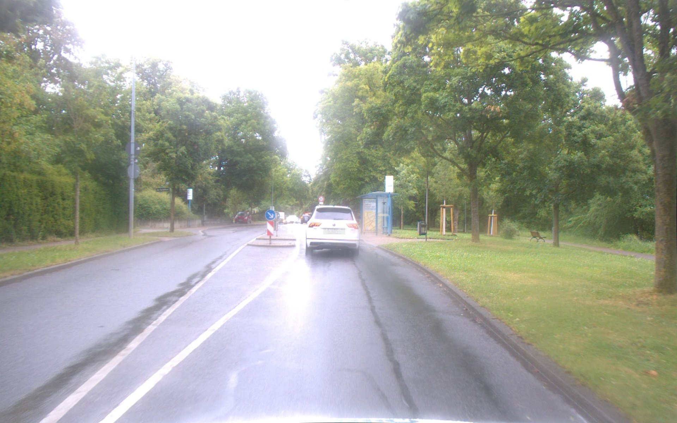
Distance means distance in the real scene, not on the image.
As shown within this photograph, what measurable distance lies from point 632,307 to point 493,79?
49.1 feet

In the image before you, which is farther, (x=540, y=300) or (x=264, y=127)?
(x=264, y=127)

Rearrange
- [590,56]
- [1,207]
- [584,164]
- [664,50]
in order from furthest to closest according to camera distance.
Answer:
[584,164], [1,207], [590,56], [664,50]

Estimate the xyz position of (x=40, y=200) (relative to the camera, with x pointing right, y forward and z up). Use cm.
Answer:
(-1060, 1988, 27)

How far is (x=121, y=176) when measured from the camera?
2729cm

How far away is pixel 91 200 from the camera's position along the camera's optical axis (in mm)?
24934

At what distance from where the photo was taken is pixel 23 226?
18691 mm

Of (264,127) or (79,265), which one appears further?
(264,127)

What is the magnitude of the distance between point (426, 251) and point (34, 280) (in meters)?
12.0

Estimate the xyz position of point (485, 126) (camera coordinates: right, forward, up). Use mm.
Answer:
(5673, 22914, 3147)

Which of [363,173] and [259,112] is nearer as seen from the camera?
[363,173]

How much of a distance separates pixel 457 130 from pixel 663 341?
16868mm

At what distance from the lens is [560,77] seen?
23329mm

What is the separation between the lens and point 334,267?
1550cm

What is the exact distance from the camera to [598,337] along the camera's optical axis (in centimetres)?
659

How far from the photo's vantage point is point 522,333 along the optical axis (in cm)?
689

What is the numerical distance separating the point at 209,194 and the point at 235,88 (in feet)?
60.8

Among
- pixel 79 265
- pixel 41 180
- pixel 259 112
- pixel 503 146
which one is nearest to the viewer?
pixel 79 265

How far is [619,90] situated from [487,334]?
7058 millimetres

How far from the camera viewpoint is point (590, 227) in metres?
45.5

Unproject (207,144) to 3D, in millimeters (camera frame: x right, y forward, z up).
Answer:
(-7523, 31411, 3335)

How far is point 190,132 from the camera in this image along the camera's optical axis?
1185 inches

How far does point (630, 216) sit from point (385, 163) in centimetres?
2371
